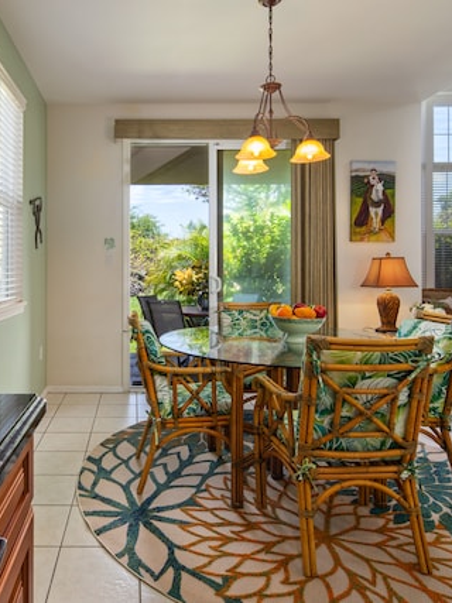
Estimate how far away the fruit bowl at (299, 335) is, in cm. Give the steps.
Endpoints: (271, 319), (325, 321)
Real size: about 28.7 cm
Size in the image = sqrt((325 - 271)^2 + (321 - 319)^2) = 54 px
Focal length: about 450 px
Distance = focal length * real size / size in the image = 450 * 28.7 / 54 = 239.2 cm
